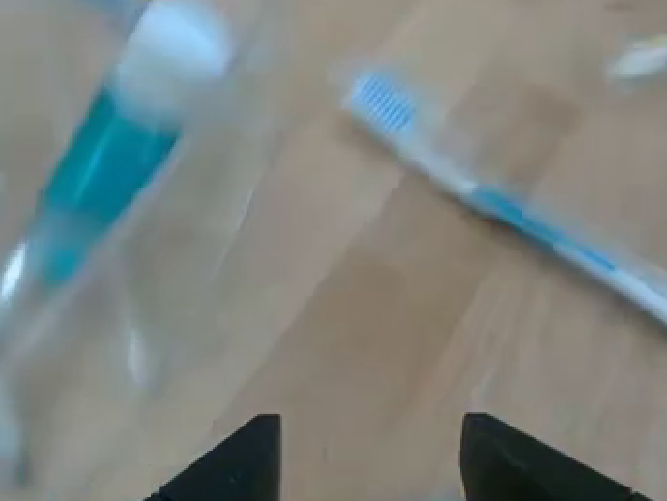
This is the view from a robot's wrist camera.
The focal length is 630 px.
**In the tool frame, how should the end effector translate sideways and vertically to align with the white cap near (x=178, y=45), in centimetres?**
4 centimetres to the left / 7 centimetres up.

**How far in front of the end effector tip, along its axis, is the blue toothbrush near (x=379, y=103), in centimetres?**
Around 18 centimetres.

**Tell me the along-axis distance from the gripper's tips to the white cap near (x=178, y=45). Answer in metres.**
Around 0.06 metres.

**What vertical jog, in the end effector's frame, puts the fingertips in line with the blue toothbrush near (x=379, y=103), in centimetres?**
5 centimetres up.

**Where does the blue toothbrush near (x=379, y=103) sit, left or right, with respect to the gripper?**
Right.

